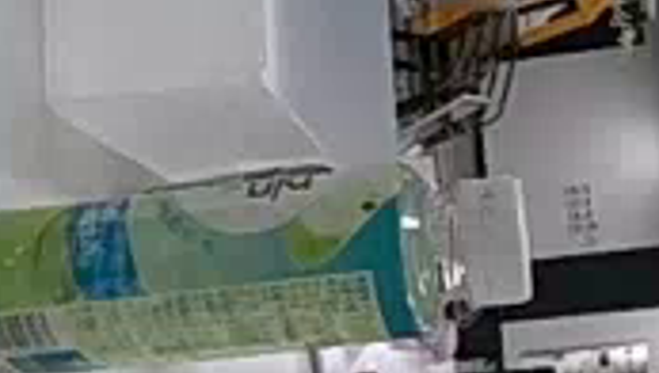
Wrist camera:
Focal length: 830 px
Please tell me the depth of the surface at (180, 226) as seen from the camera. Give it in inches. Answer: 10.3 inches
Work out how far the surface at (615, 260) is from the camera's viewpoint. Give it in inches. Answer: 379.1 inches
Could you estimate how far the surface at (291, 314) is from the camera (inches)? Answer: 10.0 inches
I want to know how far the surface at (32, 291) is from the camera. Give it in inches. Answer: 10.5 inches
